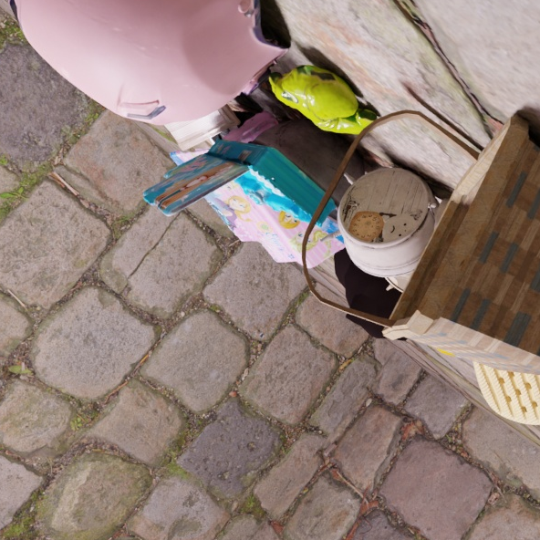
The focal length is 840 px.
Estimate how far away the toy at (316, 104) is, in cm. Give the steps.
Edge pixels: (271, 73), (360, 132)
Real size ≈ 9.4 cm
Apparent size = √((360 − 271)² + (132 − 73)²) = 107 px
Depth = focal length × real size ÷ apparent size = 840 × 9.4 ÷ 107 = 73.8 cm
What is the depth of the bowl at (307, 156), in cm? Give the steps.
Edge pixels: (266, 130), (347, 188)
Real size ≈ 11.0 cm
Apparent size = √((347 − 266)² + (188 − 130)²) = 100 px
Depth = focal length × real size ÷ apparent size = 840 × 11.0 ÷ 100 = 92.4 cm
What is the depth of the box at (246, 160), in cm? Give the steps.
Edge pixels: (145, 190), (320, 199)
Real size ≈ 18.3 cm
Apparent size = √((320 − 145)² + (199 − 190)²) = 175 px
Depth = focal length × real size ÷ apparent size = 840 × 18.3 ÷ 175 = 87.8 cm
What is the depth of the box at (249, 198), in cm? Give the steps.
Edge pixels: (170, 154), (342, 154)
Real size ≈ 22.1 cm
Apparent size = 342 − 170 = 172 px
Depth = focal length × real size ÷ apparent size = 840 × 22.1 ÷ 172 = 107.9 cm
